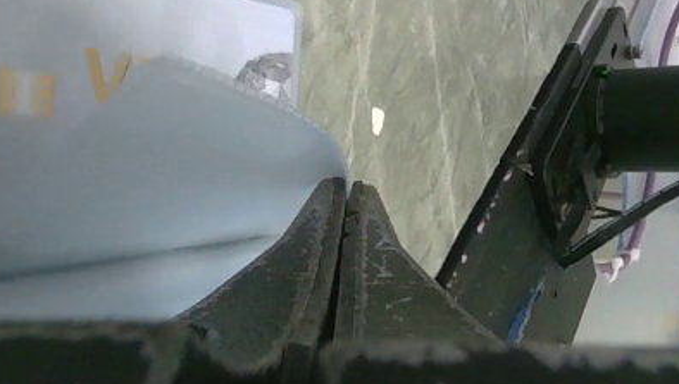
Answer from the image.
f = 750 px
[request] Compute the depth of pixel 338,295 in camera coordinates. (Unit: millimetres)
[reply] 92 millimeters.
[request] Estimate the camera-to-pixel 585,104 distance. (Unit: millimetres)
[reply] 415 millimeters.
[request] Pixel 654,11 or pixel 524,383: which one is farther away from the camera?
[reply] Pixel 654,11.
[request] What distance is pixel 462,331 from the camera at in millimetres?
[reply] 80 millimeters.
